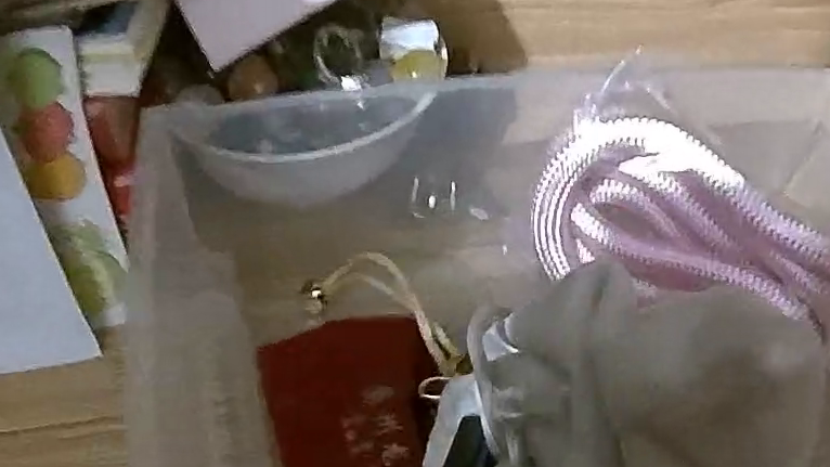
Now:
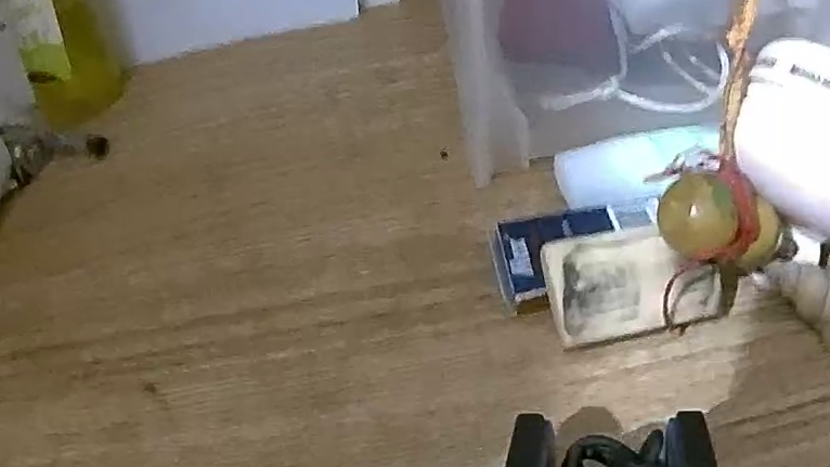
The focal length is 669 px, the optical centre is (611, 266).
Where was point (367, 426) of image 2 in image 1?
out of view
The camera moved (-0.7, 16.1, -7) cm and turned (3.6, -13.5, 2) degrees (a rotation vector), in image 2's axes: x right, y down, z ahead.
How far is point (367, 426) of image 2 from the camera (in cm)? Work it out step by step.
Match in image 1: out of view, so can't triangulate
Depth by eye ≈ 13.7 cm
